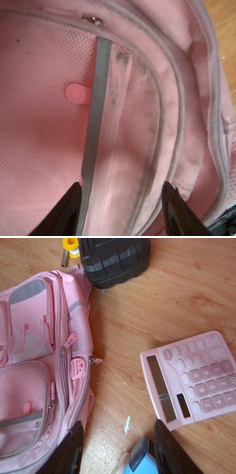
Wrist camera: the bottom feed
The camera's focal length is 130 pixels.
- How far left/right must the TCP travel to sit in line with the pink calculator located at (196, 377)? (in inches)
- right 5.1 in
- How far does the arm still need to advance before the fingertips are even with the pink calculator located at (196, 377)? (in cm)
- 11.3 cm
